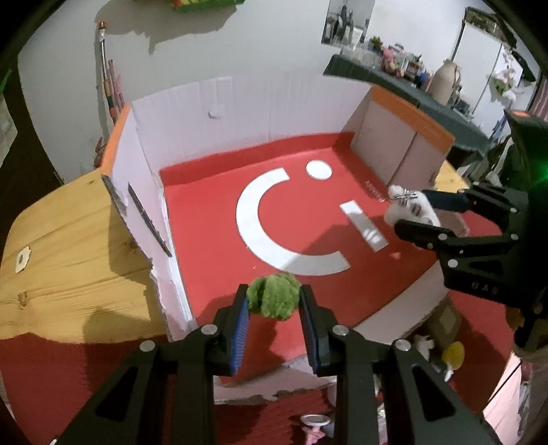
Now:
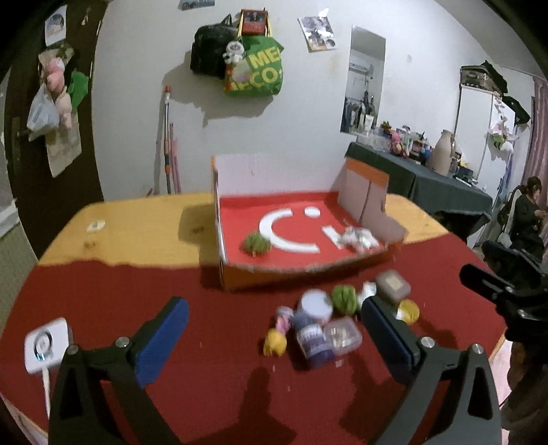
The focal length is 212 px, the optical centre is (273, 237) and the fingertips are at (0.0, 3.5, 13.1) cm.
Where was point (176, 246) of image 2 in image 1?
[111, 284]
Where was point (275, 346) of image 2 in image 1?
out of view
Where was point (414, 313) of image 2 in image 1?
[459, 357]
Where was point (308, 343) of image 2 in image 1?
out of view
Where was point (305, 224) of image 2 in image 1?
[312, 198]
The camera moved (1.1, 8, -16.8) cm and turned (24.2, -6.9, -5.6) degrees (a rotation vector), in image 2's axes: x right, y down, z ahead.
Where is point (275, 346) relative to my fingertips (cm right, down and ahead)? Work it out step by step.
Match in image 1: out of view, so can't triangulate
Estimated depth ≈ 17.1 cm
Right of the camera ≈ 0.1 cm
Down from the camera ≈ 9.7 cm
From the fingertips = (right, down, depth) − fingertips = (0.1, 9.7, 17.1) − (0.0, 3.5, 13.1) = (0.1, 6.2, 4.0) cm
Would closing now pinch that exact spot? no
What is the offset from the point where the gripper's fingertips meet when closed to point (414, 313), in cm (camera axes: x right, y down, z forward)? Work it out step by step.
Match in image 1: (459, 357)
Lens distortion: too large to triangulate
Estimated depth ≈ 20.1 cm
Right of the camera ≈ 16.9 cm
Down from the camera ≈ 9.1 cm
From the fingertips = (right, down, depth) − fingertips = (16.9, 9.1, 20.1) − (0.0, 3.5, 13.1) = (16.9, 5.6, 7.0) cm
Would closing now pinch that exact spot? no
